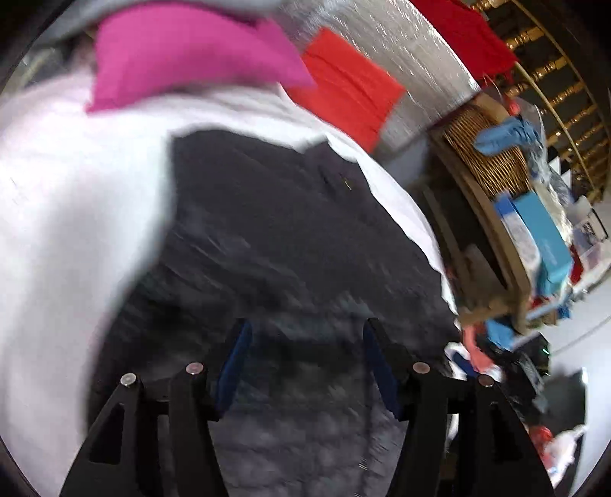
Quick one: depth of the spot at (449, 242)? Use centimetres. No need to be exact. approximately 89 cm
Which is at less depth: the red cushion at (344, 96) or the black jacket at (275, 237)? the black jacket
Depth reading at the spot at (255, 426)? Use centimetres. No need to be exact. approximately 14 cm
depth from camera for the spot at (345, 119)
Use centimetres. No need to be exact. approximately 65 cm
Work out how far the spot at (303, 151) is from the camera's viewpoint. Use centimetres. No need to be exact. approximately 36 cm
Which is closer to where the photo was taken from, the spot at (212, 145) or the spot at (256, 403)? the spot at (256, 403)
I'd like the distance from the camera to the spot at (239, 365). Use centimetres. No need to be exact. approximately 9 cm
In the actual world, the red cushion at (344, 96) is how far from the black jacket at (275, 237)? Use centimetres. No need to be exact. approximately 67 cm
